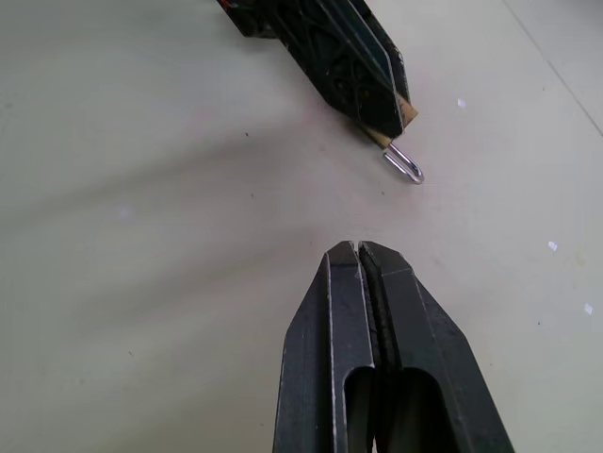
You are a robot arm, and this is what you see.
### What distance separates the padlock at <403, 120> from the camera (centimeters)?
The padlock at <403, 120> sits about 15.3 centimeters away.

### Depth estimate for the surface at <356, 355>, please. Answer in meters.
The camera is 0.060 meters from the surface at <356, 355>.

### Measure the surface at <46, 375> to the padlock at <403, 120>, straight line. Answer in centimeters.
Roughly 15.3 centimeters.

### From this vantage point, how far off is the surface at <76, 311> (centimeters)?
Roughly 11.5 centimeters from the viewpoint.

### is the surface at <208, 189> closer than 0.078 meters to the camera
No

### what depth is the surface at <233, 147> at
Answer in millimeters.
Looks like 154 millimeters.

